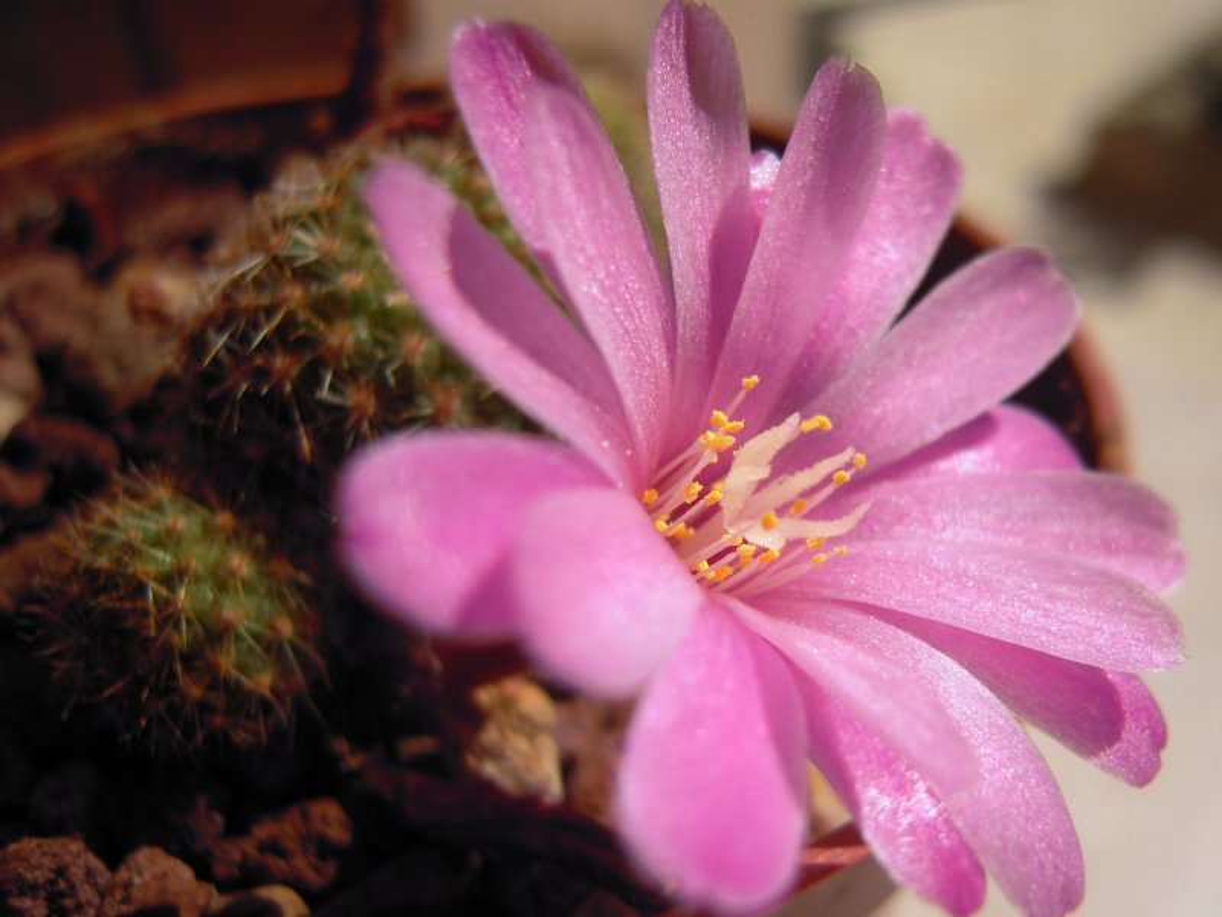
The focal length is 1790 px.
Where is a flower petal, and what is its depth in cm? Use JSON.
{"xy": [1008, 599], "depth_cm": 8.2}
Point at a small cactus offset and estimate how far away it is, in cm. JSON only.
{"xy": [336, 318], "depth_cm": 9.5}
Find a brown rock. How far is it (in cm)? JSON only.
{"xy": [289, 848], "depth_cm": 9.4}
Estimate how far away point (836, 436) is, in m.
0.092
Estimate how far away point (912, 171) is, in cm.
9.2
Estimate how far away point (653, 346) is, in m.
0.085
